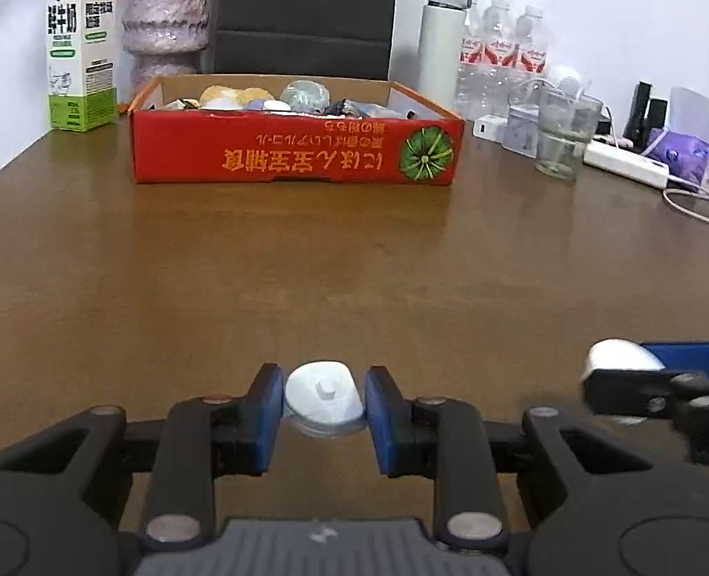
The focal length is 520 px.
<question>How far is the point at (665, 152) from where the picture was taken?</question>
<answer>0.693 metres</answer>
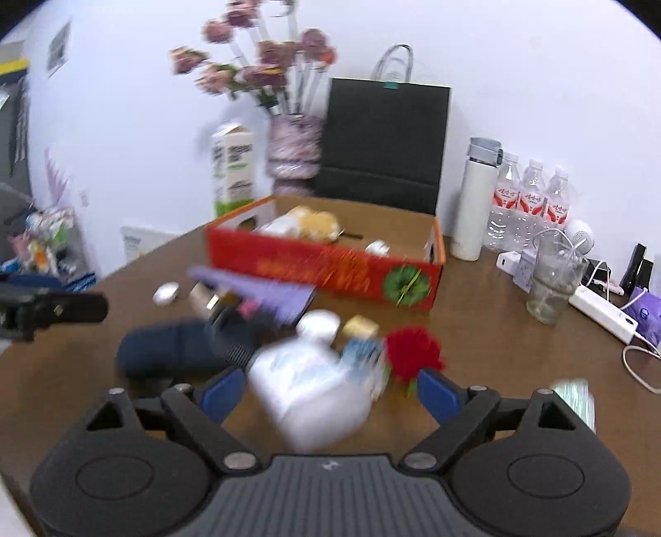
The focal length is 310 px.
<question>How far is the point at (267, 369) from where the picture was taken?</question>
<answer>0.223 metres</answer>
